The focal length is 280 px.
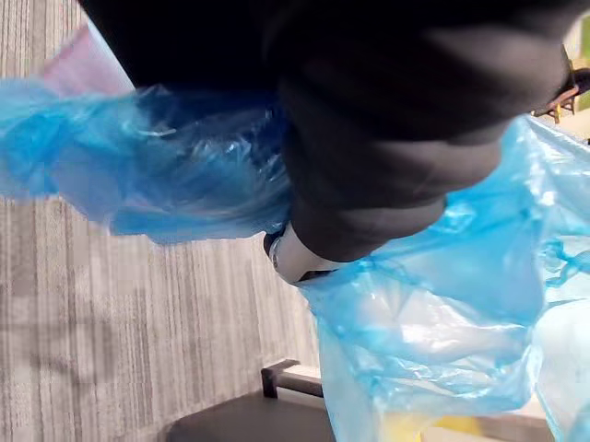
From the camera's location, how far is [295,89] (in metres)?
0.063

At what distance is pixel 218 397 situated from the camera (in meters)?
0.690

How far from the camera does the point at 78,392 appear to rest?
0.499 m

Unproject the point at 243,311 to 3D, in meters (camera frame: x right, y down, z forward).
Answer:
(-0.161, 0.228, 0.780)

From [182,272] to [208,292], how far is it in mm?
88

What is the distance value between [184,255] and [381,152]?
696mm

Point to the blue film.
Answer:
[432, 314]

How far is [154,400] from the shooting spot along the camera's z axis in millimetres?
585

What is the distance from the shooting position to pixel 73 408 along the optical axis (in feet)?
1.609

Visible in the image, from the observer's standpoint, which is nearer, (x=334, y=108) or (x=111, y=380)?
(x=334, y=108)

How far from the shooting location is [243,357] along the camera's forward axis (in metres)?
0.758

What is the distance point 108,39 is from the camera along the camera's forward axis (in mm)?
93

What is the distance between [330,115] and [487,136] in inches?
1.38

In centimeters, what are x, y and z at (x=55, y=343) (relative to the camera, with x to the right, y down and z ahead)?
(-42.8, 19.8, 48.6)

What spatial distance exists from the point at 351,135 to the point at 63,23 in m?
0.808

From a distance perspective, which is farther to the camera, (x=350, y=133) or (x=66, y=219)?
(x=66, y=219)

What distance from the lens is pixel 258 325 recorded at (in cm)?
80.6

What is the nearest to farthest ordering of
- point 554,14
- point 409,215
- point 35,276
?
point 554,14 → point 409,215 → point 35,276
